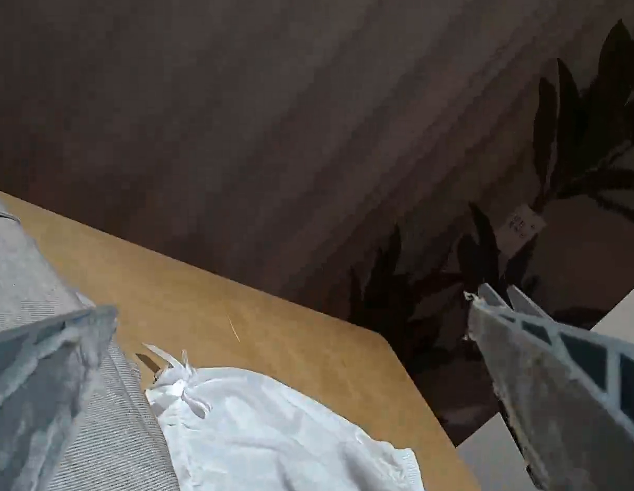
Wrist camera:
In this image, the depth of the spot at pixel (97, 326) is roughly 103 millimetres.
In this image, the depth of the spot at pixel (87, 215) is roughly 1042 millimetres.
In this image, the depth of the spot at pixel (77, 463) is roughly 203 millimetres.
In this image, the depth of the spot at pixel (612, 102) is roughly 1121 millimetres.
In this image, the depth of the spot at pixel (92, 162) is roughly 968 millimetres.
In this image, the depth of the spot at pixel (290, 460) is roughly 420 millimetres.
